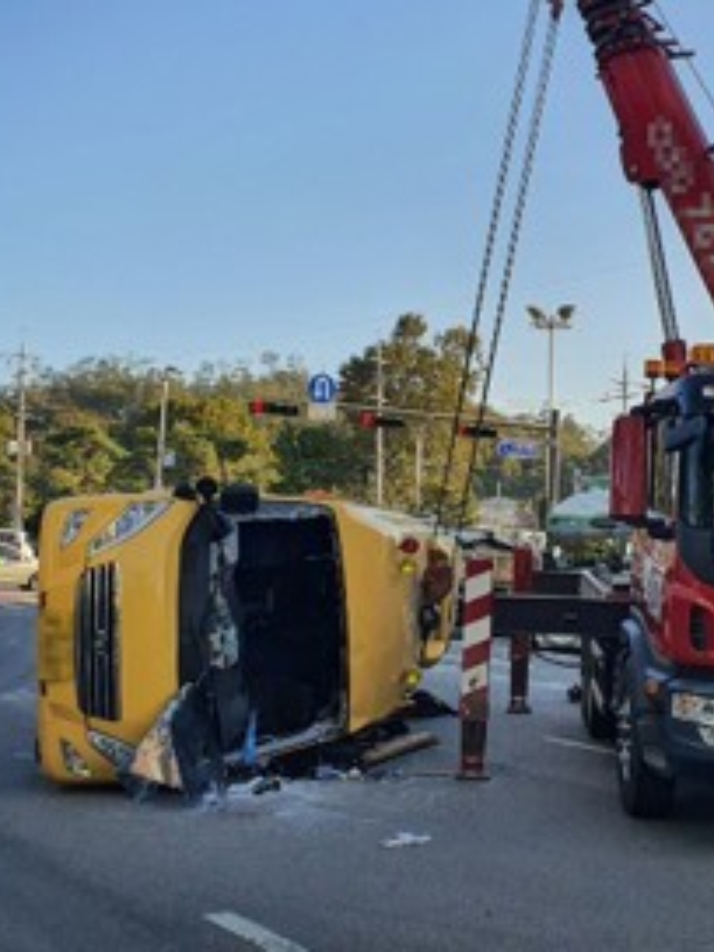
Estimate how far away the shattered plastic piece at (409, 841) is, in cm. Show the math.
Edges: (381, 843), (432, 837)
True size ≈ 28.4 cm
Size in the image = sqrt((432 - 381)^2 + (843 - 837)^2) = 51 px
Focal length ≈ 1500 px
Distance = focal length * true size / size in the image = 1500 * 28.4 / 51 = 835.3 cm
